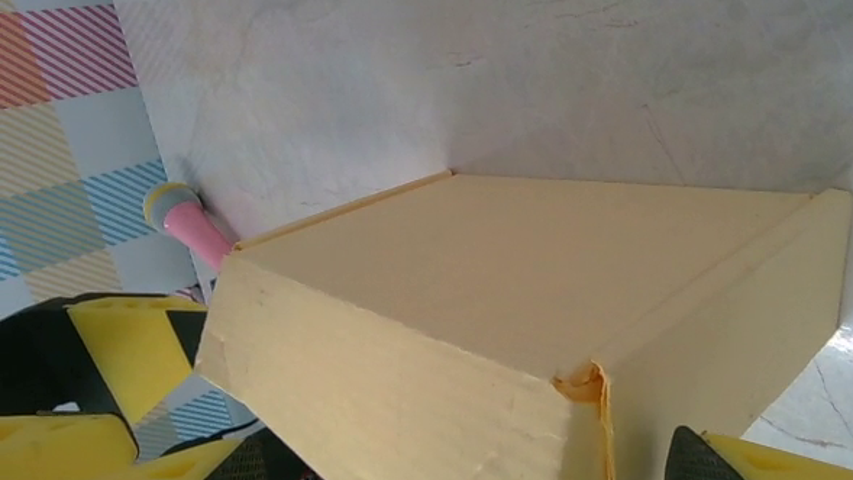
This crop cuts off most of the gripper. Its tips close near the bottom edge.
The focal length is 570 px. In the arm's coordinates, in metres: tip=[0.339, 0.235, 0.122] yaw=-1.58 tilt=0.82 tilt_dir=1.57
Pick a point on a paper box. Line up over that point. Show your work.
Paper box: at (484, 351)
Where the gripper would land: (492, 446)
Error right in the image: about -0.010 m
Error up in the image: about 0.012 m
Image right, in the arm's axes = (cos(yaw), sin(yaw)) = (cos(-1.58), sin(-1.58)) = (-0.009, -1.000)
Image up, in the arm's axes = (-sin(yaw), cos(yaw)) = (1.000, -0.009)
Move = error right * image right + error up * image up = -0.010 * (-0.009, -1.000) + 0.012 * (1.000, -0.009) = (0.012, 0.010) m
Goal = tip + move = (0.339, 0.235) + (0.012, 0.010) = (0.351, 0.245) m
Distance to move = sqrt(0.012^2 + 0.010^2) = 0.016 m
Lined up before the move (within 0.02 m)? 0.016 < 0.02, so yes
